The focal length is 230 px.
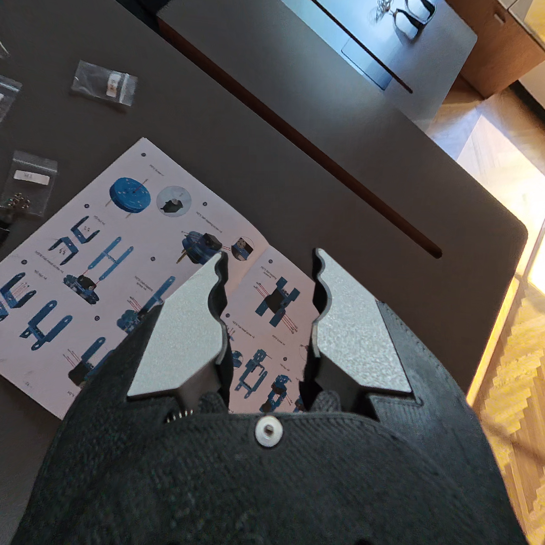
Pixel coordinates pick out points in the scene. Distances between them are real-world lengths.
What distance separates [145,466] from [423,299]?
414 mm

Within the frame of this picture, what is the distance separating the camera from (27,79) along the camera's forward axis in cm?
25.7

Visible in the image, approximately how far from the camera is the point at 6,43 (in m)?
0.26

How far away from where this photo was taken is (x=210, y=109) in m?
0.30

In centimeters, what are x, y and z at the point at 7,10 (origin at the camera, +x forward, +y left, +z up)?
(25.7, 29.8, 29.6)

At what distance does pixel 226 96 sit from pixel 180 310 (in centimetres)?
33.9

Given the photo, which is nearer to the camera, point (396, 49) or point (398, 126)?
point (398, 126)

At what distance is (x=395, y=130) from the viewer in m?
0.38

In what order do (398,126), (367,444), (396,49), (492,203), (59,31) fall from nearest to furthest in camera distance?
1. (367,444)
2. (59,31)
3. (398,126)
4. (492,203)
5. (396,49)

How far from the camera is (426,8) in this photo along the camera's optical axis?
3.621 ft

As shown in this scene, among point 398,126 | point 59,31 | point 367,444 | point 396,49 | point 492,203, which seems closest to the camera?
point 367,444

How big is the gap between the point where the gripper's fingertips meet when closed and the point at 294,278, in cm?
16.4

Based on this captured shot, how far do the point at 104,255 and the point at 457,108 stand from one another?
2921 millimetres

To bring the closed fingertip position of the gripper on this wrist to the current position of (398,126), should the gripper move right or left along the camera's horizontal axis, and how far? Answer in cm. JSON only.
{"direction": "right", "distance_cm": 21.1}

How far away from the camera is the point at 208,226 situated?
10.96 inches

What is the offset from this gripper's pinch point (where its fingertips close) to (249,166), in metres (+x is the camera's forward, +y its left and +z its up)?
(0.158, 0.029, 0.131)

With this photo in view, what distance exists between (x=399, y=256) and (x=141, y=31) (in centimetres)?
46.7

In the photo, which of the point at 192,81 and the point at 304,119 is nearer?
the point at 192,81

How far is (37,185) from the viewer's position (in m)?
0.25

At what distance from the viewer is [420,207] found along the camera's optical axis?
37.7cm

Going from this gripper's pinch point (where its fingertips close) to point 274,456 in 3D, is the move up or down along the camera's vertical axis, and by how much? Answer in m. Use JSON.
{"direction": "down", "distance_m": 0.051}

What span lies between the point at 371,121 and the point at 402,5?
1.34 metres

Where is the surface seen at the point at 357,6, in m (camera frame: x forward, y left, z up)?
(1.028, -0.382, 1.195)

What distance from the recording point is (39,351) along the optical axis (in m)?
0.24

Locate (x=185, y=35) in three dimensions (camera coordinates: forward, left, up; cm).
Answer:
(30.5, 11.6, 31.6)

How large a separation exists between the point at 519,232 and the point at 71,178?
710 millimetres

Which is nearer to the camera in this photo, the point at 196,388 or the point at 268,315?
the point at 196,388
